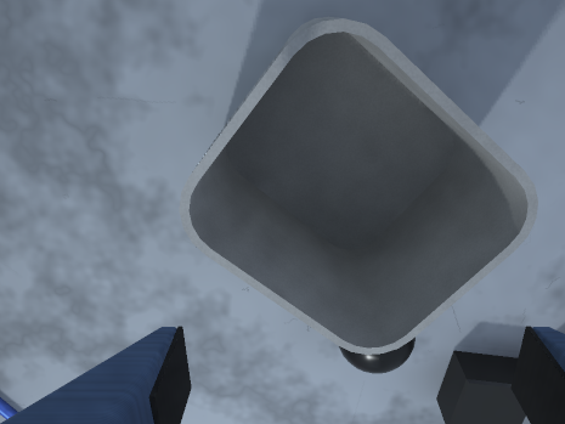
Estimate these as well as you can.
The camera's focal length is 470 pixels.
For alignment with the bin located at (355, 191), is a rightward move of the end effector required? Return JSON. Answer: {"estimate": true}
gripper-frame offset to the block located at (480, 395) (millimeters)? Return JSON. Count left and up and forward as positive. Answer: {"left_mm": -88, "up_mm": -119, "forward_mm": 117}
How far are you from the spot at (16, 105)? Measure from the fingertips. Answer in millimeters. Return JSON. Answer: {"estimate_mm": 205}
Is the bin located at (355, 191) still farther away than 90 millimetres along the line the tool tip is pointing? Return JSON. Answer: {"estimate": true}
